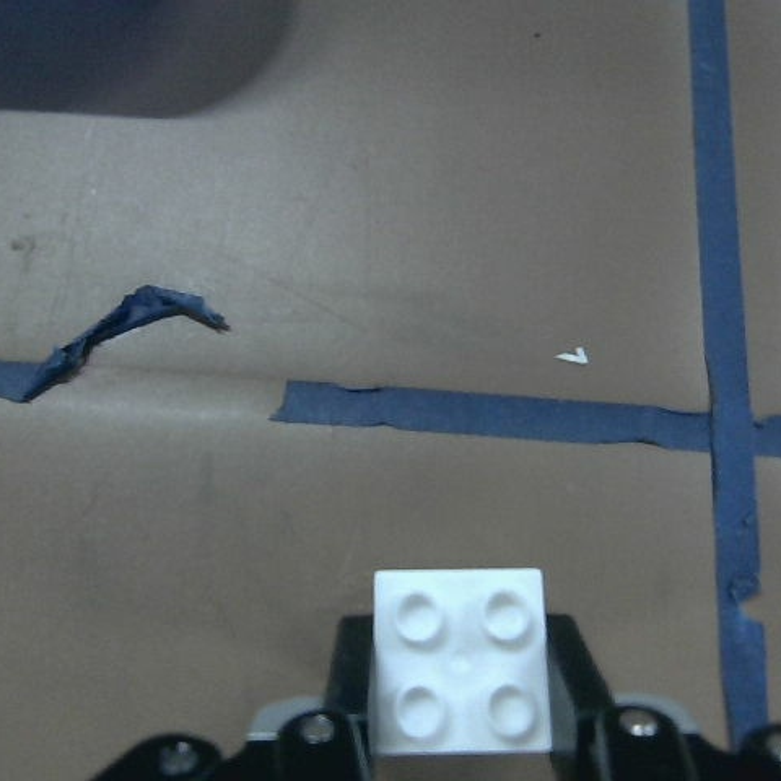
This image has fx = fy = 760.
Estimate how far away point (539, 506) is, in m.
0.173
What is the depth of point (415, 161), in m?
0.195
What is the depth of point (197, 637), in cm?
16.4
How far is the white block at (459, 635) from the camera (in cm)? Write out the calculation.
Actual span ≈ 3.2 cm
Edges: (458, 570), (461, 752)
Span in pixels = √((461 - 458)² + (752 - 570)²) = 182 px
Distance from the camera = focal length · actual span / span in pixels = 760 · 3.2 / 182 = 13.4 cm
